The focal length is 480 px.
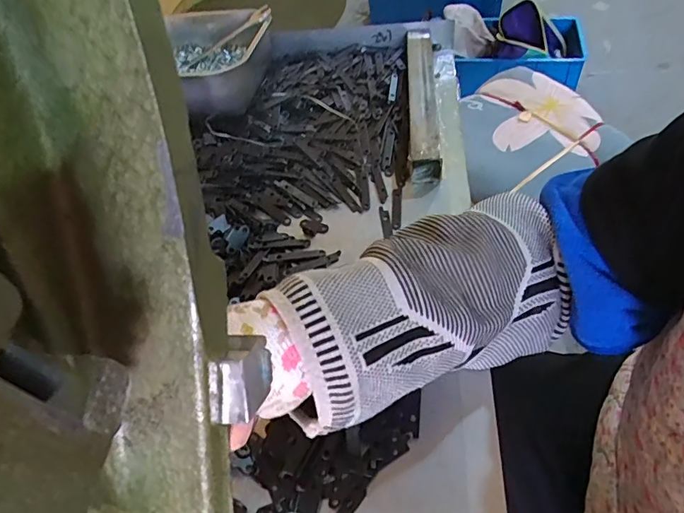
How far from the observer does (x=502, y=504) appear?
0.943ft

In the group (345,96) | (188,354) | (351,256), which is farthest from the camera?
(345,96)

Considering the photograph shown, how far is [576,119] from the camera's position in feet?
2.903

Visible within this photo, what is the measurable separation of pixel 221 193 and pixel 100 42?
378 mm

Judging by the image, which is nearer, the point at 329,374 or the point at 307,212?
the point at 329,374

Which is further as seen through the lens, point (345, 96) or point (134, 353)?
point (345, 96)

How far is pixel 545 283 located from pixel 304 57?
462mm

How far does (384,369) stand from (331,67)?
449mm

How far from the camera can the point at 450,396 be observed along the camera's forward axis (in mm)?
331

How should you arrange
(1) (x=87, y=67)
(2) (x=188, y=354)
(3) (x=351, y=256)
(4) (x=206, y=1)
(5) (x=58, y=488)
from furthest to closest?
(4) (x=206, y=1)
(3) (x=351, y=256)
(2) (x=188, y=354)
(1) (x=87, y=67)
(5) (x=58, y=488)

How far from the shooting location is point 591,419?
44.2 cm

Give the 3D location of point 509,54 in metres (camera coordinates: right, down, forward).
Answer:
(0.586, -0.709, 1.622)

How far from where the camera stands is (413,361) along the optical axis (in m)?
0.266

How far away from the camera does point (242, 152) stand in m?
0.507

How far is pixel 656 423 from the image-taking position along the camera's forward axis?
0.261m

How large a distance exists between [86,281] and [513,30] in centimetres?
187.8

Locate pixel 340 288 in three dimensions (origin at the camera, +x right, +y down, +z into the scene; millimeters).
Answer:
(0, 17, 257)

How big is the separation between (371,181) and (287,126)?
0.126 metres

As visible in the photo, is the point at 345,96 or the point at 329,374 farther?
the point at 345,96

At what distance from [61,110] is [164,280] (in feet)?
0.147

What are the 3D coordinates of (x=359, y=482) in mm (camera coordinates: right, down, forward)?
(12, 146, 307)

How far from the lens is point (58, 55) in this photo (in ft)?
0.354

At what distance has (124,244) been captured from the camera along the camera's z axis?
0.124 metres
